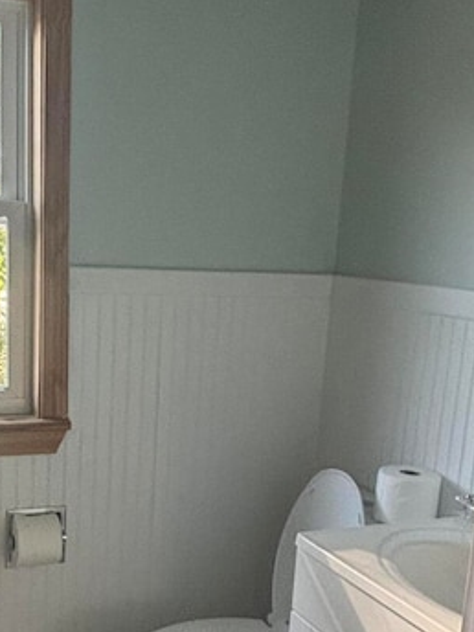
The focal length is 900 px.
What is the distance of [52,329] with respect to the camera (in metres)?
2.23

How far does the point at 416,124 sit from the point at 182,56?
1.99 ft

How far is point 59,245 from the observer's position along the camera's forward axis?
2219 millimetres

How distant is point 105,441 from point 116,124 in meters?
0.81

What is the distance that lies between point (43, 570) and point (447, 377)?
115 centimetres

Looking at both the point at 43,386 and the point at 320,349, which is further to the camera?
the point at 320,349

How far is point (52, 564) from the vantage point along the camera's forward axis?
7.51 feet

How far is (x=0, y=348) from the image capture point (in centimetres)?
226

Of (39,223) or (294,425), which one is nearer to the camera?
(39,223)

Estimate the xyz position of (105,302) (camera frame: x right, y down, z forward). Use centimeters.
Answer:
(-34, -3, 231)

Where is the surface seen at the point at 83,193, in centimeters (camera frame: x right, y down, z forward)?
(-39, -30, 227)

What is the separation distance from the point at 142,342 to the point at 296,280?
0.49 m

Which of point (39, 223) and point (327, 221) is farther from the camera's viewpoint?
point (327, 221)

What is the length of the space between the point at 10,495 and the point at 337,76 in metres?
1.43

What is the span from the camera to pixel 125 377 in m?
2.36

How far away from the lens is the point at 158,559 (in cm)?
245

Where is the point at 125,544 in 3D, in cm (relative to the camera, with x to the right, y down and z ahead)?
(-31, 63, 240)

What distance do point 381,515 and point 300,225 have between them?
87 centimetres

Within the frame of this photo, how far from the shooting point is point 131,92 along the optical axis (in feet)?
7.59

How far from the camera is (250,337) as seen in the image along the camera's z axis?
2526 millimetres

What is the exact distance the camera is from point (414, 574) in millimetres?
1722
